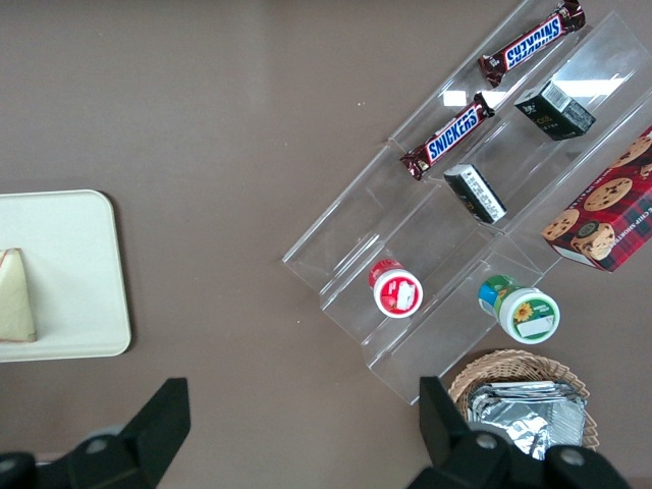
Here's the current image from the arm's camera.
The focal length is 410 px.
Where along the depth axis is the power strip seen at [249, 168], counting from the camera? I can't answer that: there isn't a power strip in the photo.
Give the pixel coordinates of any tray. [71, 266]
